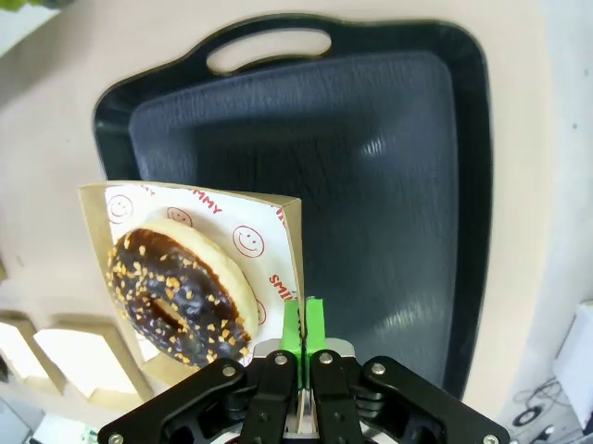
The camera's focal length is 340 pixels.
Question: So how far away from us is pixel <122, 388> in this picture? Answer in inches. Number only.
Answer: 15.8

Question: Estimate how far from the lens pixel <38, 228> is. Answer in inches. Number only.
Answer: 11.9

Question: how far pixel <393, 129> from pixel <122, 388>
Answer in inches. Number only.
Answer: 18.6

Question: How far from the camera would you say pixel <259, 191> is? Answer in inches. Number only.
Answer: 10.2

